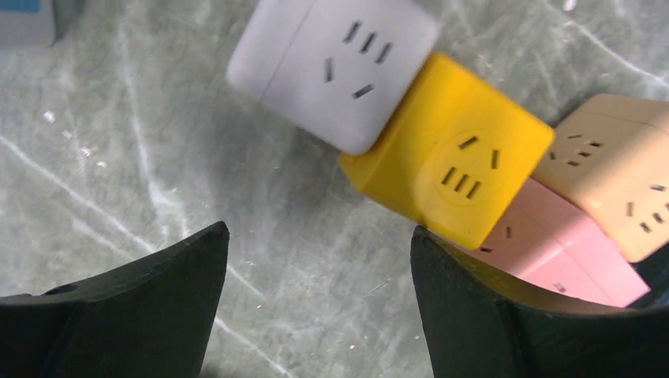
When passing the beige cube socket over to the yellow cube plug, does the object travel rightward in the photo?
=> no
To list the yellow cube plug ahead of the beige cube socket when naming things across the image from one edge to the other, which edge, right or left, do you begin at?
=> left
